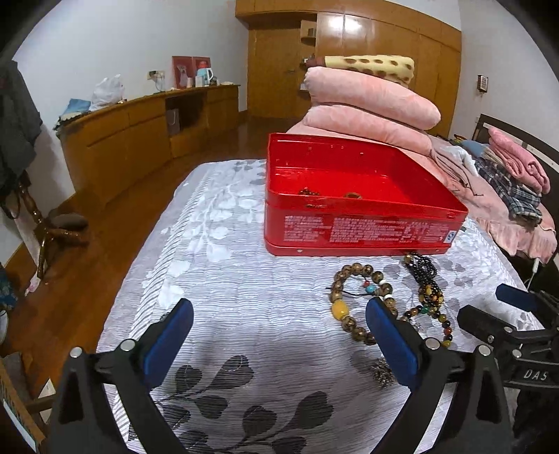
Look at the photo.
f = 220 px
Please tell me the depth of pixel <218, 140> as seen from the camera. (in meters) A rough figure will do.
I'd estimate 2.13 m.
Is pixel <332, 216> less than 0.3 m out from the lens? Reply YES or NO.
YES
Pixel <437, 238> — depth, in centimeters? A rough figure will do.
I'd say 21 cm.
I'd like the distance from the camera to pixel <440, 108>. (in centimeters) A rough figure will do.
213 cm or so.
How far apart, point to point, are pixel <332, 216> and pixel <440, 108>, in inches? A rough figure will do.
Somewhere around 145 in.
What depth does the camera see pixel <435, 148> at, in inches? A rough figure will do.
Pixel <435, 148> sits about 32 in away.
